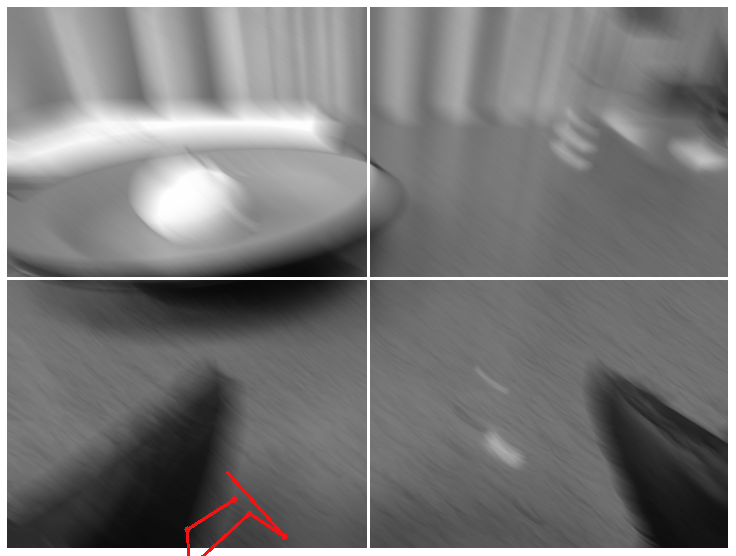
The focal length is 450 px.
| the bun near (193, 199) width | 55 millimetres |
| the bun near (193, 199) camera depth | 248 millimetres |
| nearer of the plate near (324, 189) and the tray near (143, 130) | the plate |
